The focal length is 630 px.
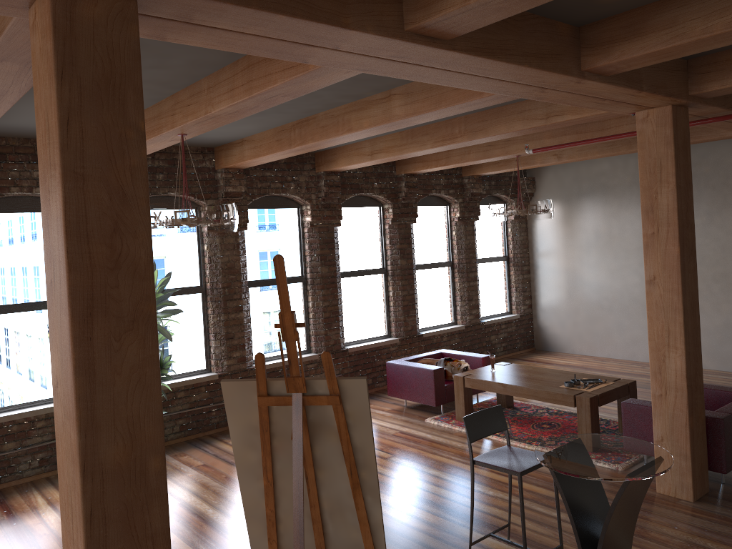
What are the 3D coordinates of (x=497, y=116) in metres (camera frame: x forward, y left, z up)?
(6.14, -1.28, 1.25)

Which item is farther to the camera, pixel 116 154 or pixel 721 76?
pixel 721 76

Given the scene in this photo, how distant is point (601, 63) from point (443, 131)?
303 centimetres

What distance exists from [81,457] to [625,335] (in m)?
9.63

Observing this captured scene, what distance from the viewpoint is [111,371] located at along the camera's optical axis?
2.15 metres

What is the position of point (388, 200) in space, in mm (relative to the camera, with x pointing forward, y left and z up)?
(9346, -332, 660)

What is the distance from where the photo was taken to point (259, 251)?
821 cm

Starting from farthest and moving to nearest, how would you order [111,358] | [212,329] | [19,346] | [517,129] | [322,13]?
[212,329] > [19,346] > [517,129] > [322,13] > [111,358]

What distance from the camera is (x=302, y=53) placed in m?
3.00

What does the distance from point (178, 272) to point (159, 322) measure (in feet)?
3.09

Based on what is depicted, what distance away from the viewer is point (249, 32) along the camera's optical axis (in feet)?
8.75

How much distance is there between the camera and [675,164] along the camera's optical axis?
4.88 meters

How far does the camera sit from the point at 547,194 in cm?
1118

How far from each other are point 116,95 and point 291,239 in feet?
20.8

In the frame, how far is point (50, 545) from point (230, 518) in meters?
1.35

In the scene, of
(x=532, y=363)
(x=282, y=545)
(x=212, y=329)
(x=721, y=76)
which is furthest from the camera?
(x=532, y=363)

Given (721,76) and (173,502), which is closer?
(721,76)

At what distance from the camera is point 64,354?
2137 mm

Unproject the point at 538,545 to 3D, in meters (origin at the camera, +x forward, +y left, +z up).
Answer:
(4.38, -1.19, -2.08)

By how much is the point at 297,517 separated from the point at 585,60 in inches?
118

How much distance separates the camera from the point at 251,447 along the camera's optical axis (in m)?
3.04

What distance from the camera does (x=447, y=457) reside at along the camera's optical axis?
245 inches

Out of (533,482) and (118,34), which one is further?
(533,482)
